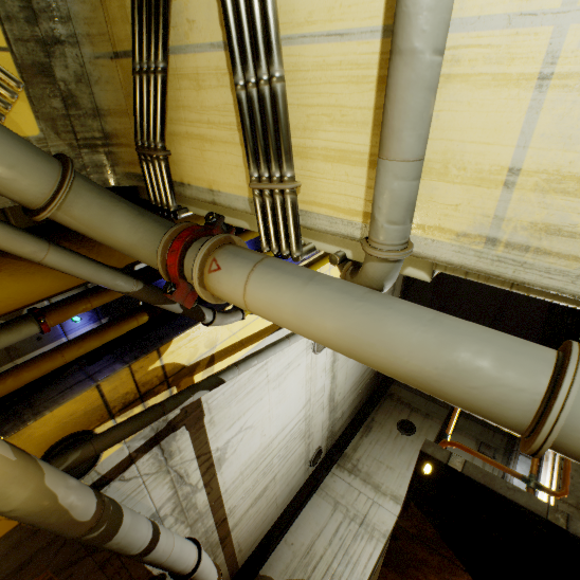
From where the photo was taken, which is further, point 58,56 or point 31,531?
point 31,531

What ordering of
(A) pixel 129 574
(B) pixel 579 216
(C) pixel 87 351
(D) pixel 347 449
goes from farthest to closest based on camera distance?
1. (D) pixel 347 449
2. (A) pixel 129 574
3. (C) pixel 87 351
4. (B) pixel 579 216

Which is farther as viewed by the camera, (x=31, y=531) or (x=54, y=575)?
(x=54, y=575)

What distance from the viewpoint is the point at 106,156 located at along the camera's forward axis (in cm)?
384

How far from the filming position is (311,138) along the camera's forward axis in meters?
2.39

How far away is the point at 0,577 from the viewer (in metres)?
4.29

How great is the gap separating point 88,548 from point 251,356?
13.1ft

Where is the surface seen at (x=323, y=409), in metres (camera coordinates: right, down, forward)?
(1.20, 4.25, 11.76)

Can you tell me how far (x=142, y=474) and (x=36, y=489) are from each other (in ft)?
9.85

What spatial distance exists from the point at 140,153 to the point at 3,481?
10.5ft

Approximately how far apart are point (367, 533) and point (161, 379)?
1022cm

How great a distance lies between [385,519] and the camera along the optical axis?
1158cm

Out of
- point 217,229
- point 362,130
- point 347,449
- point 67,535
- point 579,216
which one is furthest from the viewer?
point 347,449

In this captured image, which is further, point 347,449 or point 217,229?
point 347,449

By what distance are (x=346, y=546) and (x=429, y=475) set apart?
8.88 m

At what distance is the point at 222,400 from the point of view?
694 cm

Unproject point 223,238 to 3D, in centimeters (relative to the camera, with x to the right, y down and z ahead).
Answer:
(-57, -43, 297)

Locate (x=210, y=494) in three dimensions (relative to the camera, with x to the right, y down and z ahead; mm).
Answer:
(-1840, 4761, 7631)

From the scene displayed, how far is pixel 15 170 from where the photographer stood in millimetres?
2732

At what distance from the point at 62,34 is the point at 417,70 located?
11.2 feet

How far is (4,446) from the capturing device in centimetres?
291

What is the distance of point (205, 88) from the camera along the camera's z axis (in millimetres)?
2806

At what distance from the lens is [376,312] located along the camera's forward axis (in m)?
2.09
